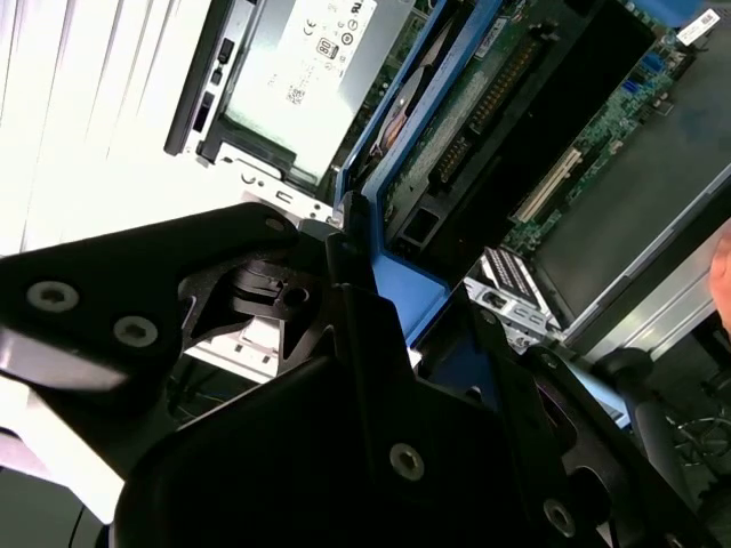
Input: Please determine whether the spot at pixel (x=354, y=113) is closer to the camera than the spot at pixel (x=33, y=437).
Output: No
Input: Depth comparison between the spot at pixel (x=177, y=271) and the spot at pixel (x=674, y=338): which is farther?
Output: The spot at pixel (x=674, y=338)
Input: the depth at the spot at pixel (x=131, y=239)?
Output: 0.084m
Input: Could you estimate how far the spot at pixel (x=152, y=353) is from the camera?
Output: 0.067m
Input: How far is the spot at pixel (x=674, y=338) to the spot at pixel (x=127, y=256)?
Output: 0.686m
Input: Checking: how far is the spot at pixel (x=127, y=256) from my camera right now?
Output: 0.080m
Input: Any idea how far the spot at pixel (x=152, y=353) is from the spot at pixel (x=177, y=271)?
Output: 0.020m
